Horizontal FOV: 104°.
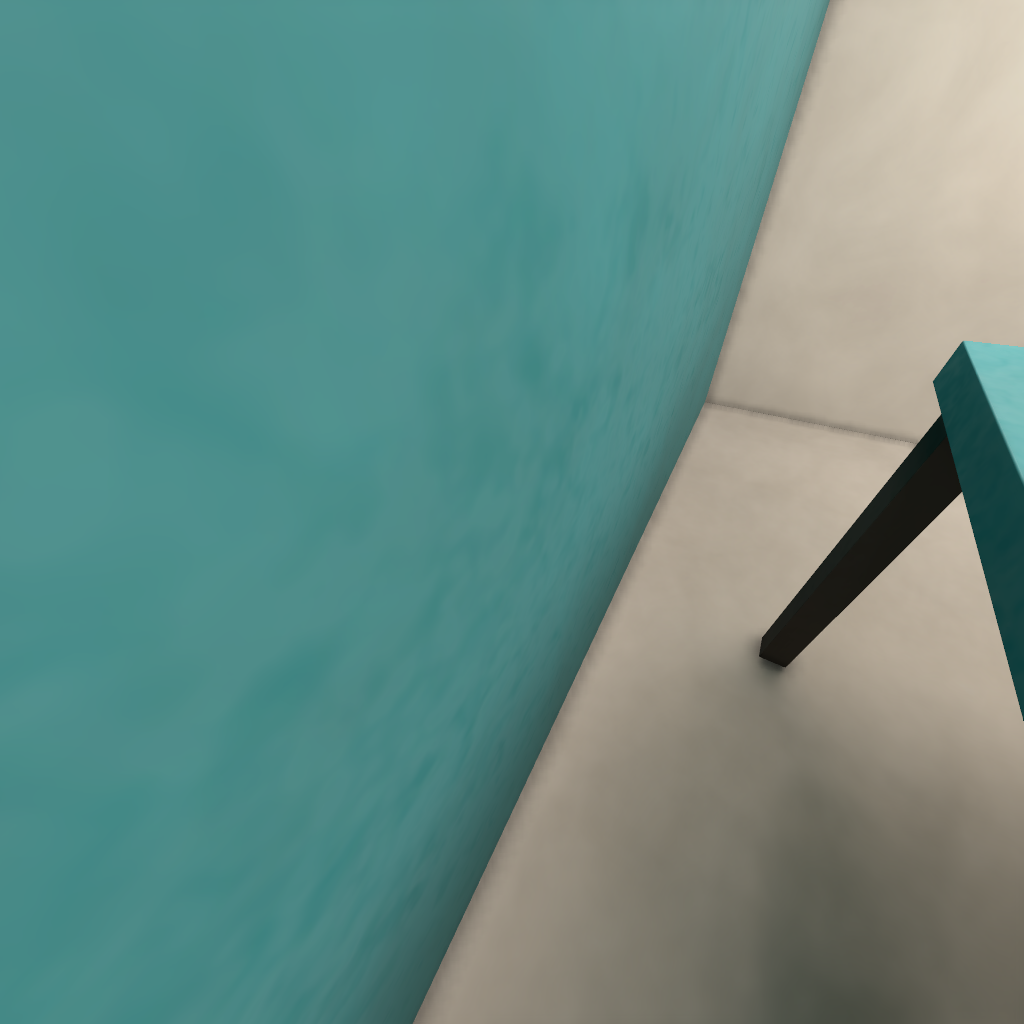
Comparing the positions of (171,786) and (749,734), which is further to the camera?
(749,734)

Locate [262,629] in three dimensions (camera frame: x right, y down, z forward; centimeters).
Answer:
(-9.3, 4.4, 14.6)

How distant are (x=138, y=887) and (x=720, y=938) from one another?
36.52 inches

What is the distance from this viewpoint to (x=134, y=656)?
0.368ft

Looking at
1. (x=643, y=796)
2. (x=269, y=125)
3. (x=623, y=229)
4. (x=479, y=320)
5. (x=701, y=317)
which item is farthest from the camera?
(x=701, y=317)

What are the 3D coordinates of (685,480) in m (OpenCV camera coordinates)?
(0.651, -0.118, 1.472)

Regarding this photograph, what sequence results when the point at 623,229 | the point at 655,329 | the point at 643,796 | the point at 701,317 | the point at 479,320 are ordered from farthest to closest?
the point at 701,317 → the point at 643,796 → the point at 655,329 → the point at 623,229 → the point at 479,320

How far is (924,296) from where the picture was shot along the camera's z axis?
1.27 meters

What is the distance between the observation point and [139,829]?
0.427 ft

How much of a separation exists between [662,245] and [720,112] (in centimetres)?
19.6

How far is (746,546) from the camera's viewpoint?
4.061 feet

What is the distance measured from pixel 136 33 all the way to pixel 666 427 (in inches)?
38.89

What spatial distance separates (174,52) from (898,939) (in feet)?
3.98

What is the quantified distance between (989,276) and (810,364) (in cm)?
46.6

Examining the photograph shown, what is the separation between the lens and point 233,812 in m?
0.16

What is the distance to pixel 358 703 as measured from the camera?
0.21 metres

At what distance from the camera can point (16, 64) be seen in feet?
0.22

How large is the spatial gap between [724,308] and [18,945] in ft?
5.17

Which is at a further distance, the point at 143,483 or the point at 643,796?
the point at 643,796

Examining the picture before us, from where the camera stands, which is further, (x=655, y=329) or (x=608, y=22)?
(x=655, y=329)

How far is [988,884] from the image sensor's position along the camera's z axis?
2.255 feet

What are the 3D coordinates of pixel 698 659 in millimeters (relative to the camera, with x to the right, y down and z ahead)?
(474, 375, 998)

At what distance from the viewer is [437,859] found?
0.45 meters
